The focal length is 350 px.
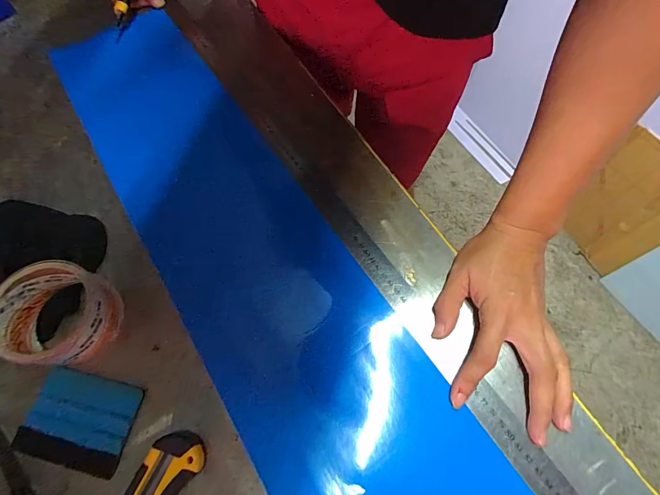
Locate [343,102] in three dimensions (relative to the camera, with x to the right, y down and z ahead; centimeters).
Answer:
(2.0, -20.9, 50.5)

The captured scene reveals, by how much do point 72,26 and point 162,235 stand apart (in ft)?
1.463

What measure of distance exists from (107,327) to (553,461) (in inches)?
16.08

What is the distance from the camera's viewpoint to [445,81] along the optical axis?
0.478m

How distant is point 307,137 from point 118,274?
25.9cm

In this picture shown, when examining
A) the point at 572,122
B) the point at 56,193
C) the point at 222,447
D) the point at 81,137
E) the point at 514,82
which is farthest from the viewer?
the point at 514,82

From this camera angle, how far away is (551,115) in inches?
11.29

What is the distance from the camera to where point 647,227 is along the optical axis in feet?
3.057

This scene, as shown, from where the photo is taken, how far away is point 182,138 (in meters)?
0.505

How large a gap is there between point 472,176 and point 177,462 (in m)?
1.256

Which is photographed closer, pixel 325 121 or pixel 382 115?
pixel 325 121

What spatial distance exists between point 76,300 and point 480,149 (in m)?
1.274

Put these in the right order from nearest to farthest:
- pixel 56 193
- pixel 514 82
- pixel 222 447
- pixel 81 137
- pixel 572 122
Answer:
pixel 572 122, pixel 222 447, pixel 56 193, pixel 81 137, pixel 514 82

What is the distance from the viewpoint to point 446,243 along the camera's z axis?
1.190ft

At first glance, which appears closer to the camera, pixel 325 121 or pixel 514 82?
pixel 325 121

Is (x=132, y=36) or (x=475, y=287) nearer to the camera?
(x=475, y=287)

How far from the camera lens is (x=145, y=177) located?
44.7 centimetres

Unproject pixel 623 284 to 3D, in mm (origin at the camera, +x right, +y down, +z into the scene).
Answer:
(847, 106, 998)

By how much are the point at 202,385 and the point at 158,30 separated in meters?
0.524

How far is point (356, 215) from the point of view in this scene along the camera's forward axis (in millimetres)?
382

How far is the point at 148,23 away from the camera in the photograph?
1.763 ft

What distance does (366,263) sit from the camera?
358 mm

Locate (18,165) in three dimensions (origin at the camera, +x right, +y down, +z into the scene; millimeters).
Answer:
(-376, -99, 431)
